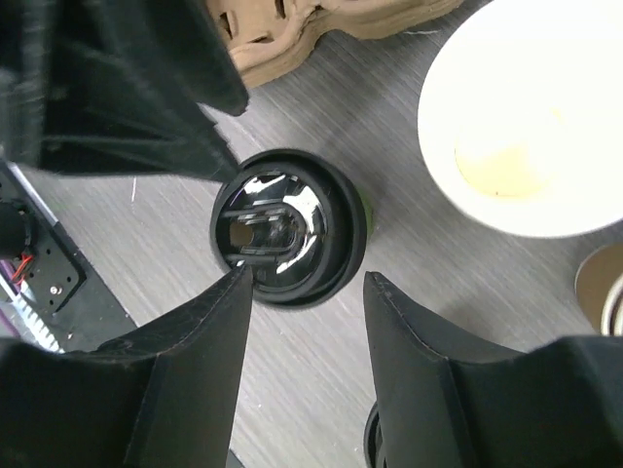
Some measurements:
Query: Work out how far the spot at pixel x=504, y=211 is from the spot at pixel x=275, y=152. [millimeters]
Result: Approximately 114 millimeters.
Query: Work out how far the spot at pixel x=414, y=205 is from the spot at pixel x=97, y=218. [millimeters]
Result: Approximately 320 millimeters.
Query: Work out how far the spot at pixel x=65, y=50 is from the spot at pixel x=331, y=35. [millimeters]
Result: Approximately 239 millimeters.
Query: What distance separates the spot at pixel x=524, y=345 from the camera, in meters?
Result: Approximately 0.274 meters.
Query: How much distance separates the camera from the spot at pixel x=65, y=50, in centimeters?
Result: Approximately 10.1 centimeters.
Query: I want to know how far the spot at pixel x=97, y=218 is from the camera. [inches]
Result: Approximately 15.6 inches.
